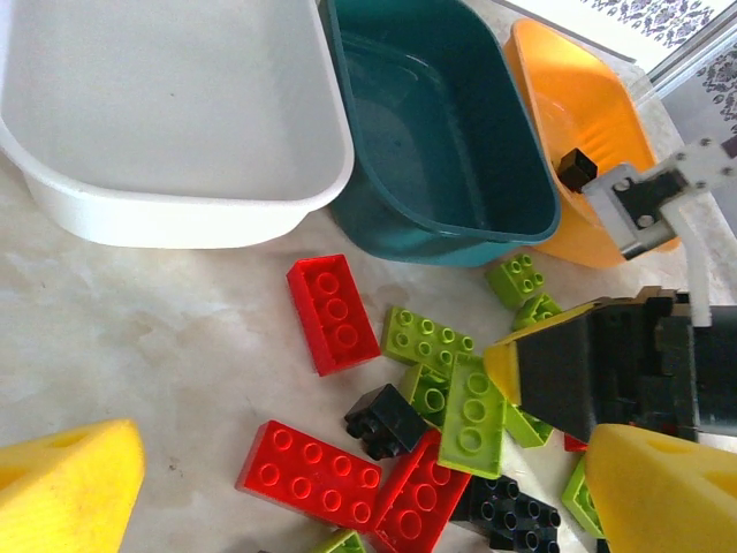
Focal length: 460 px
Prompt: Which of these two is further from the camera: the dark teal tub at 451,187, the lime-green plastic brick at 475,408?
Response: The dark teal tub is further away.

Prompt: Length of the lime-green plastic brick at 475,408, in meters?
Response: around 0.061 m

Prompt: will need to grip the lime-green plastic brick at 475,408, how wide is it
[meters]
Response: About 0.031 m, judging by the image.

